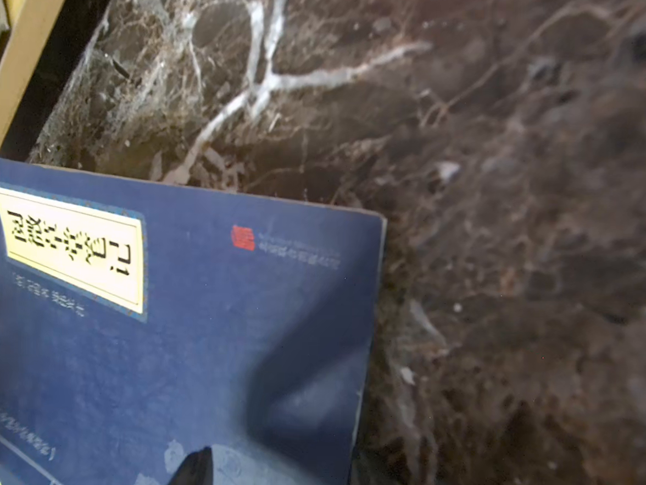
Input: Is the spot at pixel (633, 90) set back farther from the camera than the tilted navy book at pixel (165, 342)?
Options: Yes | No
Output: No
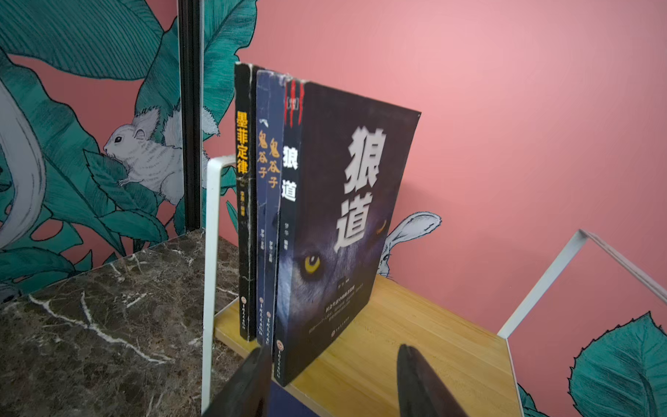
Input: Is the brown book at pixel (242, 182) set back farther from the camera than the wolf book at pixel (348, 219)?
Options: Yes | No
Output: No
